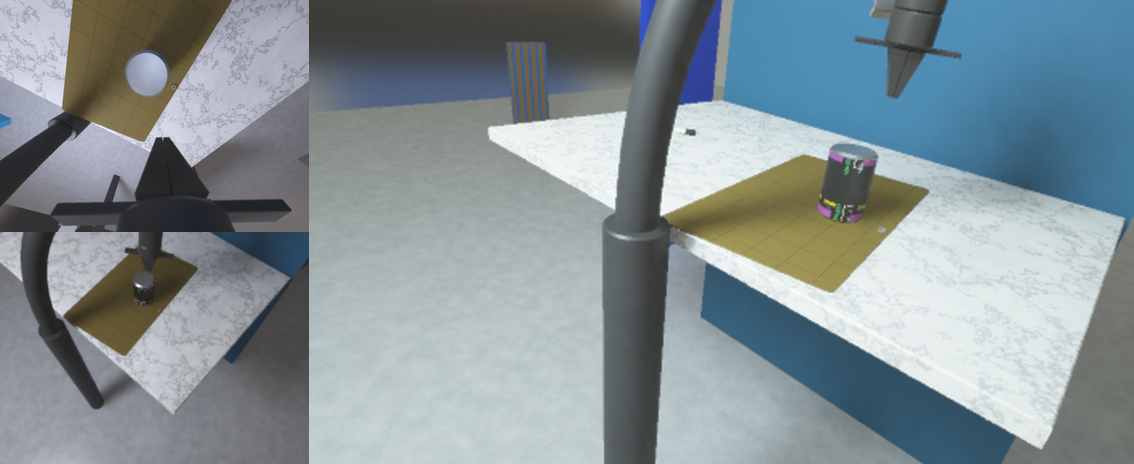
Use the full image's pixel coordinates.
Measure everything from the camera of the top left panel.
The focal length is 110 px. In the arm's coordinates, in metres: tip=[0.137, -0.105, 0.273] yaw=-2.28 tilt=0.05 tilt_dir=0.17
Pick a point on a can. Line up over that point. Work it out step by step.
Can: at (147, 73)
Where the gripper would land: (159, 90)
Offset right in the picture ≈ -0.023 m
Offset up in the picture ≈ 0.057 m
Picture right, in the arm's axes = (cos(yaw), sin(yaw)) = (cos(-2.28), sin(-2.28)) = (-0.651, -0.759)
Picture up, in the arm's axes = (-sin(yaw), cos(yaw)) = (0.759, -0.651)
Move = offset right * picture right + offset up * picture up = -0.023 * (-0.651, -0.759) + 0.057 * (0.759, -0.651) = (0.058, -0.020) m
Target = tip + move = (0.137, -0.105) + (0.058, -0.020) = (0.195, -0.125) m
Length of the move = sqrt(0.058^2 + (-0.020)^2) = 0.061 m
Lined up to begin with (within 0.02 m)? 0.061 >= 0.02, so no
